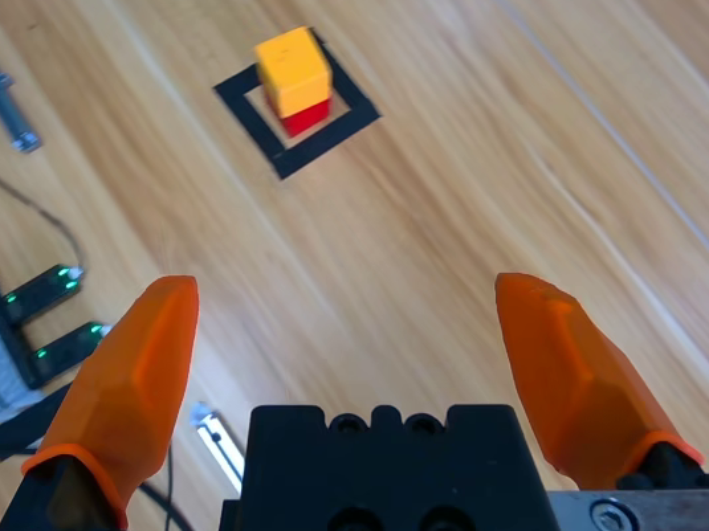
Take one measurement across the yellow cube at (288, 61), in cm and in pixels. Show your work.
Real size ≈ 5.2 cm
Edges: (278, 37), (309, 107)
Apparent size = √((309 - 278)² + (107 - 37)²) = 77 px
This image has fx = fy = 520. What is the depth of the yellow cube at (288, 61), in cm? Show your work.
Distance from the camera = focal length · real size / apparent size = 520 · 5.2 / 77 = 35.1 cm
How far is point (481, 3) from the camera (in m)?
0.46
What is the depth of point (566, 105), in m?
0.44
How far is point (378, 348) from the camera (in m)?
0.40
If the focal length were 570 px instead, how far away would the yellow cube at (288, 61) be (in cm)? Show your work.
Distance from the camera = focal length · real size / apparent size = 570 · 5.2 / 77 = 38.5 cm
